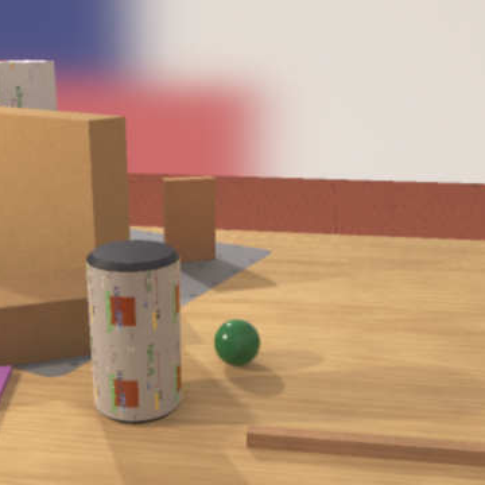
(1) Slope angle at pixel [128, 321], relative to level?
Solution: Approx. 90°
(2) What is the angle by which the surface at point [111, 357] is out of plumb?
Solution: Approx. 0°
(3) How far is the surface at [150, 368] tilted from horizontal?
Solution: Approx. 90°
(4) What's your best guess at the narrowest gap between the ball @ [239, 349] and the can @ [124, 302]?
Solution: Approx. 5 centimeters
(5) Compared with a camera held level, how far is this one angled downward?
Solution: Approx. 16°
